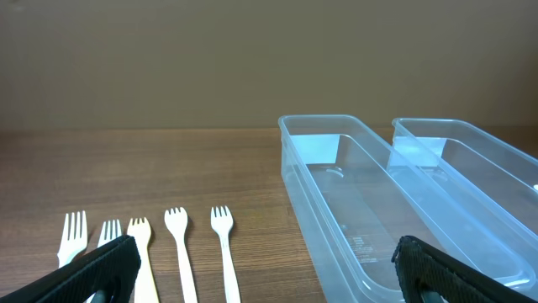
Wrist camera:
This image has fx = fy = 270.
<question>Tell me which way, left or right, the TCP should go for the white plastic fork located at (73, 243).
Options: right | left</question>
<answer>left</answer>
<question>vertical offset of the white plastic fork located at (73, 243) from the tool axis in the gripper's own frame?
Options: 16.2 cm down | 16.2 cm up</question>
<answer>16.2 cm down</answer>
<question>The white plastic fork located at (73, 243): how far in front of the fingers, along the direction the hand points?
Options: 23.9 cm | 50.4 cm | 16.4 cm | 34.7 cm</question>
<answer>16.4 cm</answer>
